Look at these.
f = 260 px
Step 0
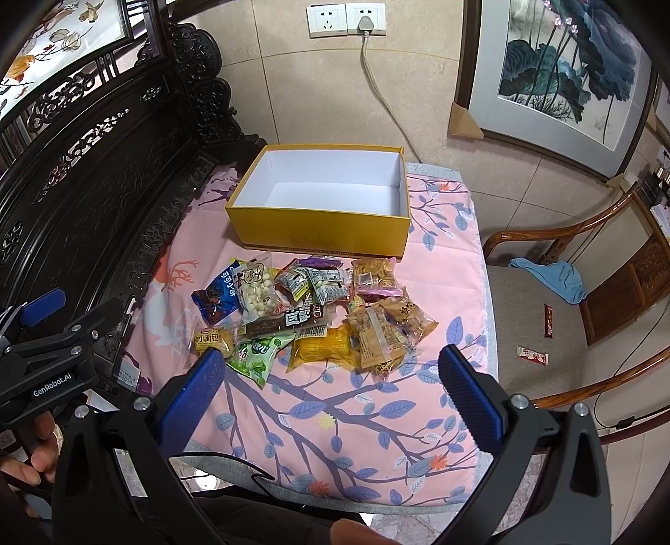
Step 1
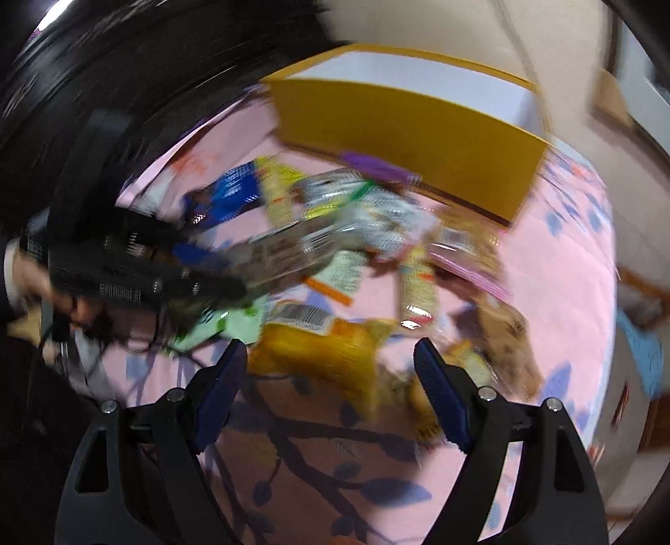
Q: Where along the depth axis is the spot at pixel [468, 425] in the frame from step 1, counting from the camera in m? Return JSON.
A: {"estimate_m": 0.062}
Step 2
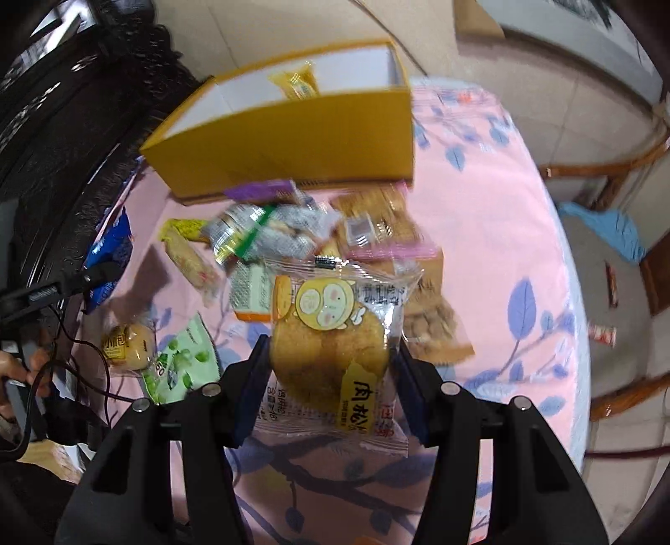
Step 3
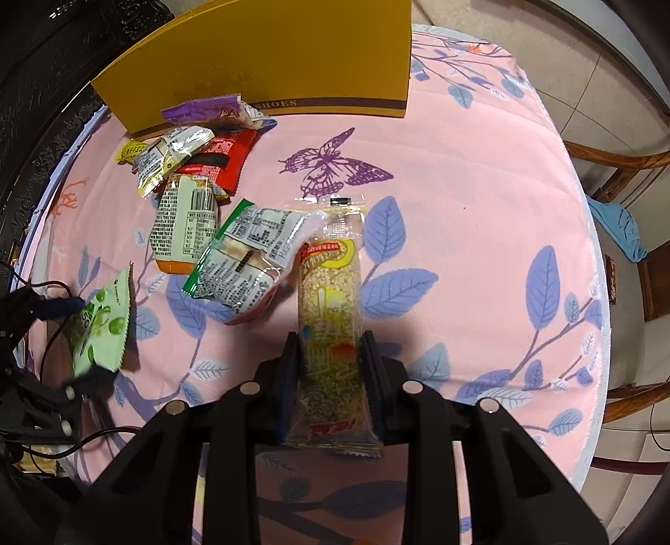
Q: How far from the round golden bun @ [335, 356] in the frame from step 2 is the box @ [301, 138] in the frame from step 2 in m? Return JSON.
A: {"estimate_m": 0.203}
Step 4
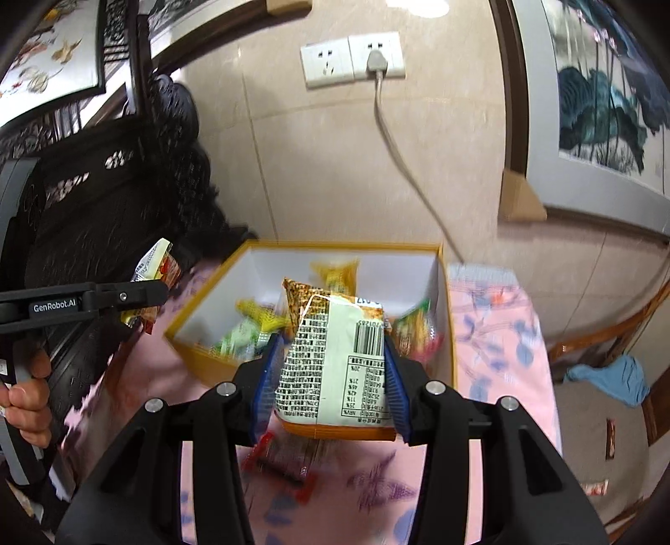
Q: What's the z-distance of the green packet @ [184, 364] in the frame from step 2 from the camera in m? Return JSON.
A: {"estimate_m": 0.193}
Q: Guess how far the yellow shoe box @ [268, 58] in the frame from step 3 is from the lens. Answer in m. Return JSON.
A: {"estimate_m": 0.137}
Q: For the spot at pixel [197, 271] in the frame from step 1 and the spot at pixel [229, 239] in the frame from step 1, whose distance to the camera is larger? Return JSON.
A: {"estimate": "spot at pixel [229, 239] in the frame from step 1"}
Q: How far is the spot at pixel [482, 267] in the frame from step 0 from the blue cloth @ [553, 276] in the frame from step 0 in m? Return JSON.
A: {"estimate_m": 0.555}
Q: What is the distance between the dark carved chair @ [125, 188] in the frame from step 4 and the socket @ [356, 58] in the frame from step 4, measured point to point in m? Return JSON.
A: {"estimate_m": 0.491}
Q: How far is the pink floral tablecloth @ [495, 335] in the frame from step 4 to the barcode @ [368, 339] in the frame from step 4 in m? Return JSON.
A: {"estimate_m": 0.337}
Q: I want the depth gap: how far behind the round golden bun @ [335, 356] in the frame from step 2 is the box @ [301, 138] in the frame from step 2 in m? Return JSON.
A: {"estimate_m": 0.122}
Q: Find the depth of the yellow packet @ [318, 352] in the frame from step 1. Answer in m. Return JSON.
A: {"estimate_m": 0.154}
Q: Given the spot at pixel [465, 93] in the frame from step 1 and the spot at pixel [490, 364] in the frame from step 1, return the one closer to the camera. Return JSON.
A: {"estimate": "spot at pixel [490, 364] in the frame from step 1"}
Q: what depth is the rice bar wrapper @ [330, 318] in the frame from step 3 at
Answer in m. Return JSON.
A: {"estimate_m": 0.112}
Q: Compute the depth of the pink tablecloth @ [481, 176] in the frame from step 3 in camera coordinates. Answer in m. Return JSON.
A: {"estimate_m": 0.154}
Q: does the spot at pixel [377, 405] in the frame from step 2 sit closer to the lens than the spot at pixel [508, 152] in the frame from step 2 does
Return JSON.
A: {"estimate": true}
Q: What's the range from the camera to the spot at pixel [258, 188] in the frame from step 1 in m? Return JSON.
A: {"estimate_m": 0.276}
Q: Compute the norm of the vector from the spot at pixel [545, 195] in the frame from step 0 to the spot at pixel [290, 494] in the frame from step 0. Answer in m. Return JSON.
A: {"estimate_m": 1.043}
